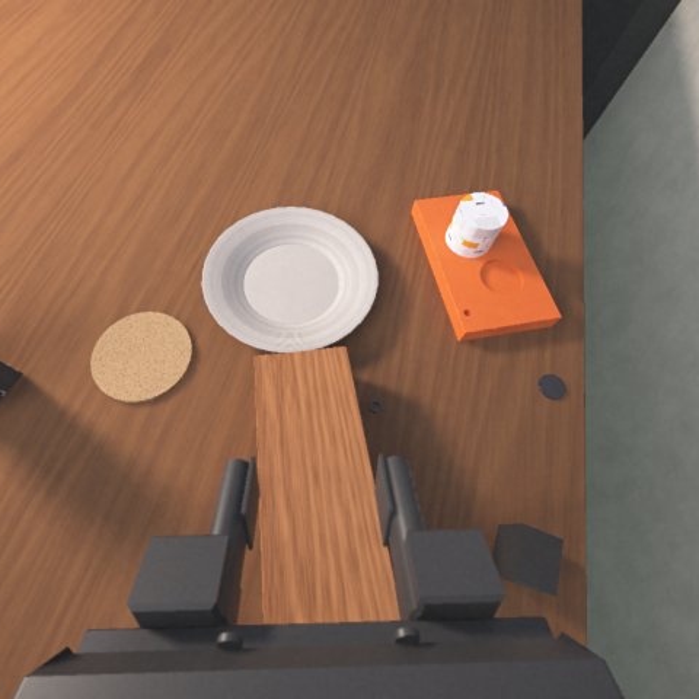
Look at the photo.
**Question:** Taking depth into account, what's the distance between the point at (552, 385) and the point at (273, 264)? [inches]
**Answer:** 11.1 inches

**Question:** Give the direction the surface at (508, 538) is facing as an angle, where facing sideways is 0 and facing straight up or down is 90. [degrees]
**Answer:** 0°

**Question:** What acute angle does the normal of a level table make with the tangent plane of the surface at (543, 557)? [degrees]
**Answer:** 90°

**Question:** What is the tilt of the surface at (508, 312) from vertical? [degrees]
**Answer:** 90°

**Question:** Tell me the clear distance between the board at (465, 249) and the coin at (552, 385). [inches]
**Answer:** 1.8 inches

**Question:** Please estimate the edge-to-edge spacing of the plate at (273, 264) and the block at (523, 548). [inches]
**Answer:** 7.5 inches

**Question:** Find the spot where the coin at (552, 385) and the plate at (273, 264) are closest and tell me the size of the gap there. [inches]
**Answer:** 6.4 inches

